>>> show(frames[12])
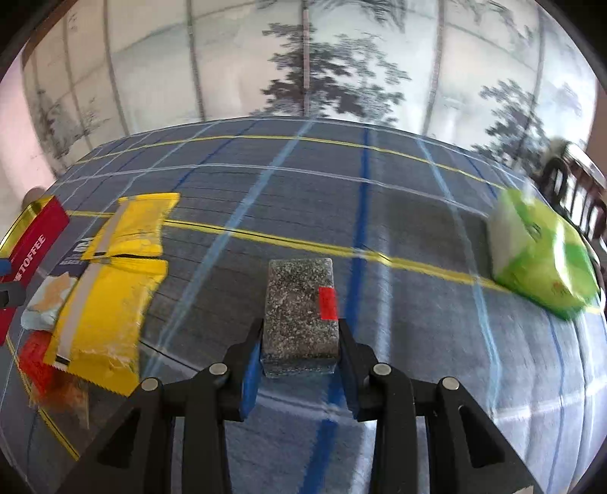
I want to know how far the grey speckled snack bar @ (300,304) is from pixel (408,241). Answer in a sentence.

The straight-line distance between the grey speckled snack bar @ (300,304) and pixel (408,241) is 11.5 cm.

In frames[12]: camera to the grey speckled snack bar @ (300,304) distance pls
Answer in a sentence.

Along the camera's viewing axis, the grey speckled snack bar @ (300,304) is 10.9 cm out.

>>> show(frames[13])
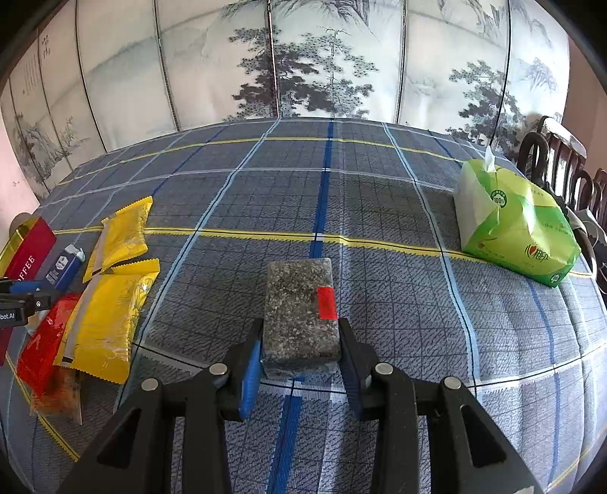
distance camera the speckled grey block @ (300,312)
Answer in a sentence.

In camera coordinates, the speckled grey block @ (300,312) has a depth of 10.5 cm.

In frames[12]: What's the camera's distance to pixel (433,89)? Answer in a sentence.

Pixel (433,89) is at a depth of 59.3 cm.

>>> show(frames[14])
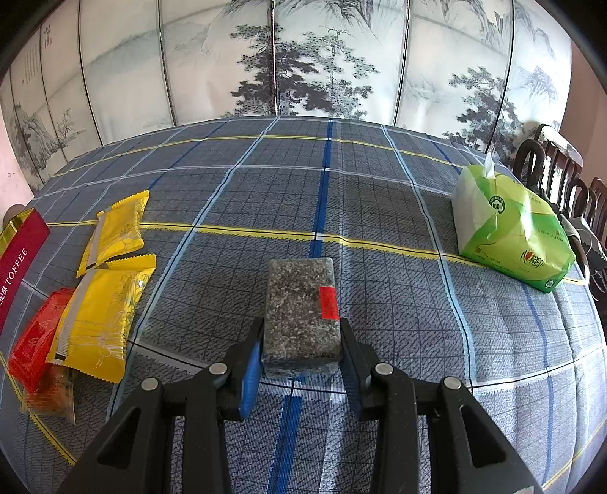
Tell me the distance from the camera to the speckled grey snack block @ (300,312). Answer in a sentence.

The speckled grey snack block @ (300,312) appears at a camera distance of 10.6 cm.

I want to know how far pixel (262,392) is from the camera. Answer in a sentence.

The z-distance from the camera to pixel (262,392) is 10.4 cm.

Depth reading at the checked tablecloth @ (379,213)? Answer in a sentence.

In this image, the depth of the checked tablecloth @ (379,213) is roughly 19.6 cm.

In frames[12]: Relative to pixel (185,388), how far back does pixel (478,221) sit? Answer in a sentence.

The front-to-back separation from pixel (185,388) back to pixel (478,221) is 12.9 cm.

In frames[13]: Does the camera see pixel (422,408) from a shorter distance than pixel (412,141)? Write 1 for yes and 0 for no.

1

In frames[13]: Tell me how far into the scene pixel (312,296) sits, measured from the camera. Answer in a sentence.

The depth of pixel (312,296) is 11.0 cm.

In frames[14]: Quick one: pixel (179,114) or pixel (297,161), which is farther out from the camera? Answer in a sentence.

Of pixel (297,161) and pixel (179,114), the one with the larger depth is pixel (179,114).

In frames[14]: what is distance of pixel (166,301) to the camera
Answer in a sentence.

Pixel (166,301) is at a depth of 13.7 cm.

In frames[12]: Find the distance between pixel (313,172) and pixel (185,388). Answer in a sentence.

A straight line from pixel (313,172) to pixel (185,388) would be 23.3 cm long.

